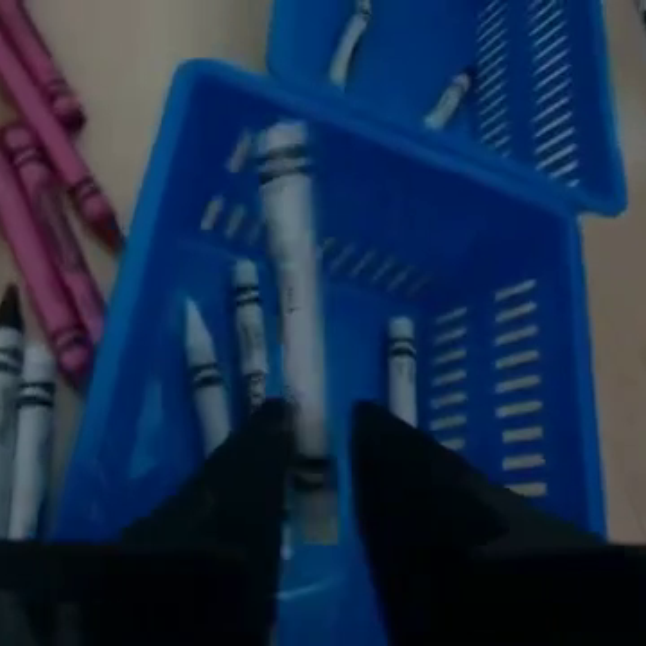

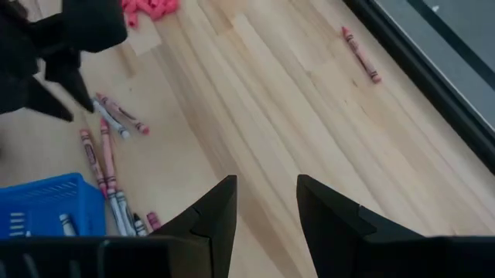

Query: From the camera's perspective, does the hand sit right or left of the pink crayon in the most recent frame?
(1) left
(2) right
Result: 2
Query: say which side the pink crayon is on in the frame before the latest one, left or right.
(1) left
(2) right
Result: 1
